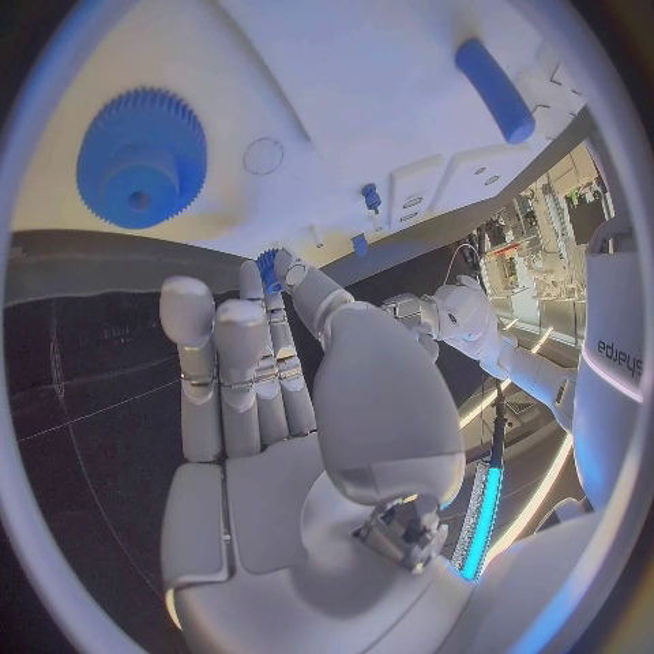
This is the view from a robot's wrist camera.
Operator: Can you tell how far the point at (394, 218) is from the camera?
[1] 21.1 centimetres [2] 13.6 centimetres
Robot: 1
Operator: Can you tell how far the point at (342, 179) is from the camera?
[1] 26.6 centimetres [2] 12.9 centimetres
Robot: 2
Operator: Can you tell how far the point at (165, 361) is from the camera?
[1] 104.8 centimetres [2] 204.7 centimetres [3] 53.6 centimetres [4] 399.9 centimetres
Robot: 3
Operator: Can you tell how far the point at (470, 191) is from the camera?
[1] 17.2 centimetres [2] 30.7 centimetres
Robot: 1
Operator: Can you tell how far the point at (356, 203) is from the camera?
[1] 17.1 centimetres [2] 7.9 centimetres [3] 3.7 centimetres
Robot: 1
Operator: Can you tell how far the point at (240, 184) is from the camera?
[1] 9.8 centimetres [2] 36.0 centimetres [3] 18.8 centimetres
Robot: 1
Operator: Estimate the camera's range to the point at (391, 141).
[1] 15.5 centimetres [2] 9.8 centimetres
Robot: 2
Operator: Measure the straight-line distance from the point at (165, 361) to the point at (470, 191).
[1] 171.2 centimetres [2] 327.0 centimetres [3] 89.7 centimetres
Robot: 3
